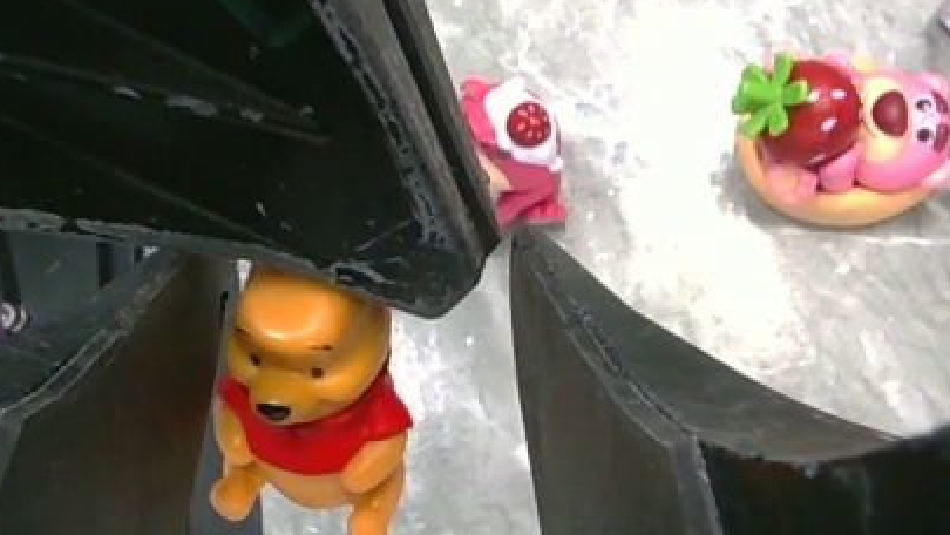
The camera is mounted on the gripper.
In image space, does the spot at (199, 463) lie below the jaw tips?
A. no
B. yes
B
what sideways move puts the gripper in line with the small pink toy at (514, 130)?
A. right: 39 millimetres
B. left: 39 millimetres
A
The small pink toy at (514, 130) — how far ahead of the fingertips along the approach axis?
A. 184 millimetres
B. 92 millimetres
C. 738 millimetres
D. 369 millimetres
B
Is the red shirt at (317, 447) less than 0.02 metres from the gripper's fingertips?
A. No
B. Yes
A
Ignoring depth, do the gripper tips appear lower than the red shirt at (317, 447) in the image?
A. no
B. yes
A
